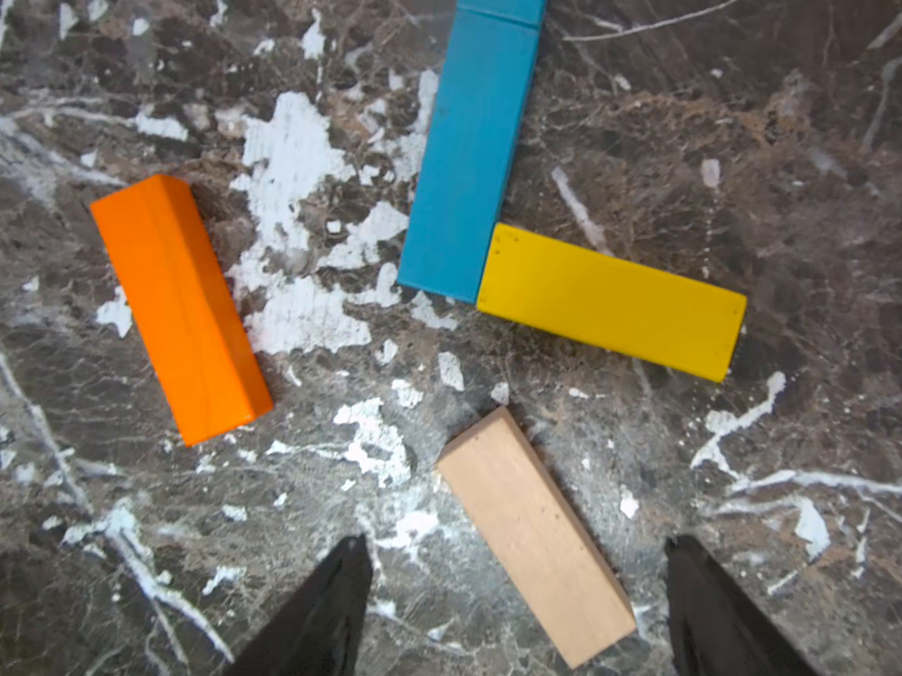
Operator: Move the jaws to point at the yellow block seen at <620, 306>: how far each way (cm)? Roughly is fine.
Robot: 4 centimeters to the right, 2 centimeters up.
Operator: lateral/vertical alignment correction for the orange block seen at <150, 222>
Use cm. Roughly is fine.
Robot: 13 centimeters to the left, 4 centimeters up.
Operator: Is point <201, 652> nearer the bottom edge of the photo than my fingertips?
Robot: Yes.
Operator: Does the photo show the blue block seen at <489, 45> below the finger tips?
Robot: No.
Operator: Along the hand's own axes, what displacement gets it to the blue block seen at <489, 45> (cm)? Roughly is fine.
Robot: 1 centimeter to the left, 9 centimeters up, 11 centimeters forward.
